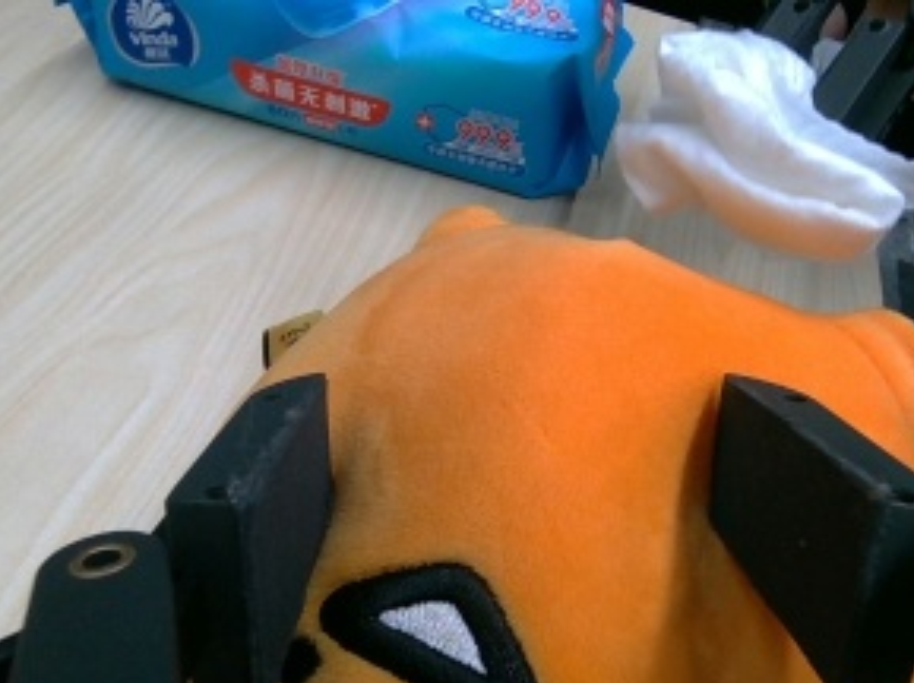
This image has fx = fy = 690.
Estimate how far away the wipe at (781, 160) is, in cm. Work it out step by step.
True size ≈ 4.5 cm
Edge pixels: (663, 101), (898, 218)
Apparent size = √((898 - 663)² + (218 - 101)²) = 263 px
Depth = focal length · true size / apparent size = 690 · 4.5 / 263 = 11.8 cm
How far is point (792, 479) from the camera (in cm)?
8.0
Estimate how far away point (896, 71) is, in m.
0.134
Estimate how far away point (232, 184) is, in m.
0.256
